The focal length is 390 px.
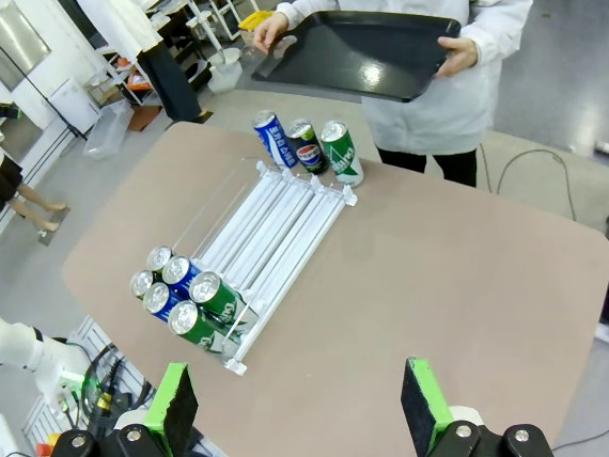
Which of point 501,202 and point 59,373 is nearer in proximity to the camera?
point 501,202

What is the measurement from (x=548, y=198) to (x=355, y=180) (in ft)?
4.18

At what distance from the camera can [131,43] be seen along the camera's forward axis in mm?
2092

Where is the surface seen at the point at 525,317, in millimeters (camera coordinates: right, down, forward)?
(320, 126, 492)

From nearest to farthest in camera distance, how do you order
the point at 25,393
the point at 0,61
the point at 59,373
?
the point at 59,373
the point at 25,393
the point at 0,61

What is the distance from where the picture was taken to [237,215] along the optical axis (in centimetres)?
79.8

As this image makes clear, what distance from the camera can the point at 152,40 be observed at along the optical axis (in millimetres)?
2168

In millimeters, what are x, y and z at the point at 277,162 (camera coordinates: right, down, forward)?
(-58, -139, 817)

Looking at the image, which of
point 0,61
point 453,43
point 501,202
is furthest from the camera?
point 0,61

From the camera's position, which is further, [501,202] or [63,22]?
[63,22]

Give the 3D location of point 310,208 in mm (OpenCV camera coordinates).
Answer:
(11, -38, 737)

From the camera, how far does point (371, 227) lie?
2.208 feet

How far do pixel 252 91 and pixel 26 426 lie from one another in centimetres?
258.4

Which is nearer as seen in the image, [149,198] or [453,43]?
[453,43]

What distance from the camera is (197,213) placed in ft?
2.83

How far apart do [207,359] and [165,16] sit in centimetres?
294.0

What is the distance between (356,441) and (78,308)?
235.3cm

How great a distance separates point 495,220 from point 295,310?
36.5cm

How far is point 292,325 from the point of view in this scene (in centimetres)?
62.2

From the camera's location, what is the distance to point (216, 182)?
2.939 feet

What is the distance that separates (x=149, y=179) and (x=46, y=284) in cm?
223.6

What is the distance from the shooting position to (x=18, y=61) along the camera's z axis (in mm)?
2994

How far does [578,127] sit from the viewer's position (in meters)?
1.64
